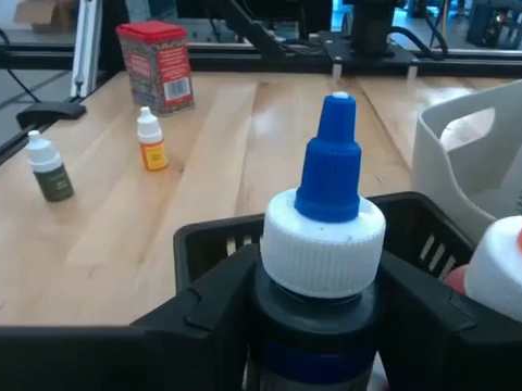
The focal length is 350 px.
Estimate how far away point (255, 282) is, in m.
0.084
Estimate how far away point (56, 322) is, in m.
0.165
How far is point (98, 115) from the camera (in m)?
0.368
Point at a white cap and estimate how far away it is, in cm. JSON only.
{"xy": [45, 158], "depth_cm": 22.7}
